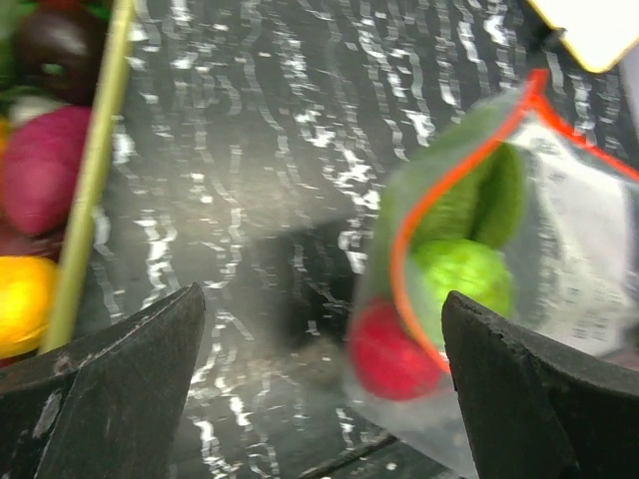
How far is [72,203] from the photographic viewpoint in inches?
10.35

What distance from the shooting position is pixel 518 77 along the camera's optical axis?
56.7 centimetres

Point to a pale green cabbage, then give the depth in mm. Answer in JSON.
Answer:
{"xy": [462, 275], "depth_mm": 217}

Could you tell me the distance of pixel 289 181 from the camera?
1.435ft

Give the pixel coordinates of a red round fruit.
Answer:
(388, 355)

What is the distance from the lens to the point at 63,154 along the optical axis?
25.9cm

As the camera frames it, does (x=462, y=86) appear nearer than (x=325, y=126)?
No

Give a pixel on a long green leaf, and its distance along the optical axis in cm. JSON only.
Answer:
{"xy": [488, 195], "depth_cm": 21.7}

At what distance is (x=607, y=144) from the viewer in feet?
2.035

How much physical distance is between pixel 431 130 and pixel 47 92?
384mm

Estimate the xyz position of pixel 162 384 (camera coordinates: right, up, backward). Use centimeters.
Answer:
(-4.1, -3.8, -11.3)

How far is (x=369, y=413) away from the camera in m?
0.435

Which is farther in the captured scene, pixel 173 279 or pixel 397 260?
pixel 173 279

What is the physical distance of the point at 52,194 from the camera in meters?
0.250

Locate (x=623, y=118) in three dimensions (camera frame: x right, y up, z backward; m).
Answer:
(0.460, 0.184, -0.639)

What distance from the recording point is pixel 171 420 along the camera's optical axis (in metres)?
0.121

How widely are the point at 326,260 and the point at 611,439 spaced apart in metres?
0.389

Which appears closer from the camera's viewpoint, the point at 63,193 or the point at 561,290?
the point at 561,290

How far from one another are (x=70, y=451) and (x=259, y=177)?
36.6cm

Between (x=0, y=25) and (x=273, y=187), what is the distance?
9.30 inches
